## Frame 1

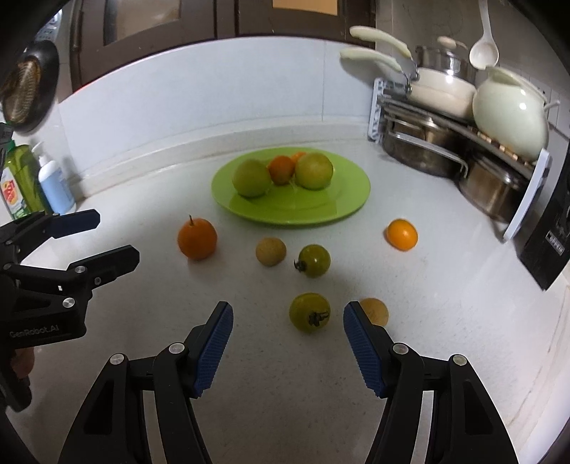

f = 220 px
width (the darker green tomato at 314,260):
1 inch
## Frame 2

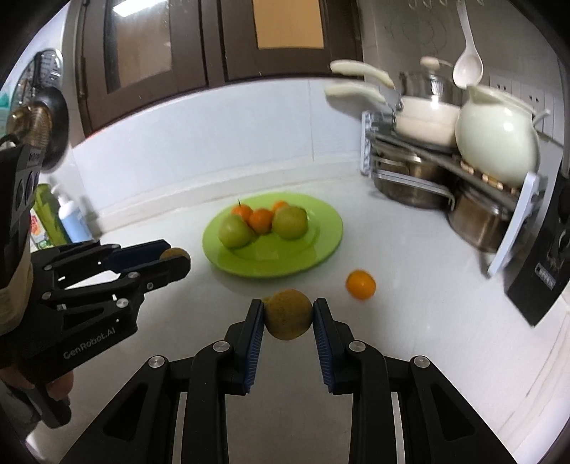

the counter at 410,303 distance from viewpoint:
9 inches
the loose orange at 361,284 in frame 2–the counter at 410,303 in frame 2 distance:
3 inches
